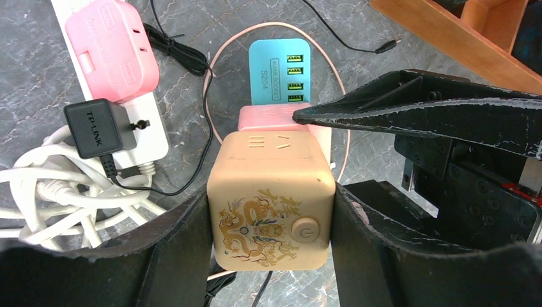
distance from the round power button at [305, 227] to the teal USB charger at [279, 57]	142 millimeters
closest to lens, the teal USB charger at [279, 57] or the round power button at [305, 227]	the round power button
